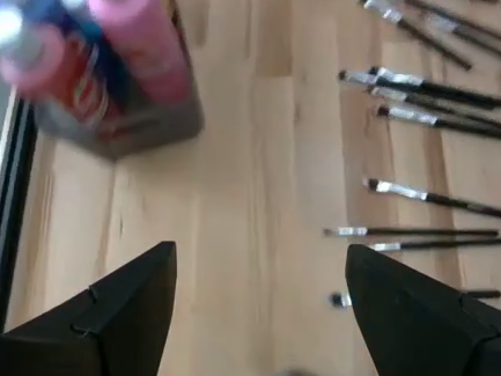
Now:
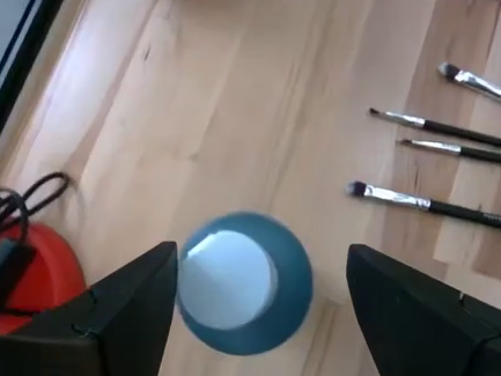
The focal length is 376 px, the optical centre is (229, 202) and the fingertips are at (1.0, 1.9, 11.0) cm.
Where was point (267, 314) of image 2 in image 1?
out of view
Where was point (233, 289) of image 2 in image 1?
out of view
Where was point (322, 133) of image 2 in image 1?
[292, 258]
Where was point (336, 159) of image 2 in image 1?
[311, 277]
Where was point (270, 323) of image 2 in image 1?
out of view
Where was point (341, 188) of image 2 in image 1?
[323, 301]
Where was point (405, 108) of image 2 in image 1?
[348, 220]
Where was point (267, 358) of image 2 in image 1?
out of view
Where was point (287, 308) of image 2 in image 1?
out of view
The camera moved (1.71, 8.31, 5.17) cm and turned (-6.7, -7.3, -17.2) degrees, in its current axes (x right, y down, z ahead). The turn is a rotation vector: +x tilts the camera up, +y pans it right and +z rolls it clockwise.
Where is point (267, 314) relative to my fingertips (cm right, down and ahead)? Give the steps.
Match in image 1: out of view, so can't triangulate
Depth by eye ≈ 11.5 cm
Right of the camera = (x - centre x) × depth / focal length = (267 - 229) × 11.5 / 376 = 1.2 cm
Down from the camera = (y - centre y) × depth / focal length = (314 - 202) × 11.5 / 376 = 3.4 cm
Offset = (right, down, depth) - fingertips = (1.2, 3.4, 11.5) - (1.0, 1.9, 11.0) = (0.2, 1.5, 0.5) cm
Between the fingers? maybe
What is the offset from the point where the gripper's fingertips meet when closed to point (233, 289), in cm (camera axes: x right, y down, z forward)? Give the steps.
Match in image 1: out of view, so can't triangulate
Depth by eye ≈ 10.7 cm
Right of the camera = (x - centre x) × depth / focal length = (233 - 229) × 10.7 / 376 = 0.1 cm
Down from the camera = (y - centre y) × depth / focal length = (289 - 202) × 10.7 / 376 = 2.5 cm
Offset = (right, down, depth) - fingertips = (0.1, 2.5, 10.7) - (1.0, 1.9, 11.0) = (-0.9, 0.6, -0.3) cm
Between the fingers? yes
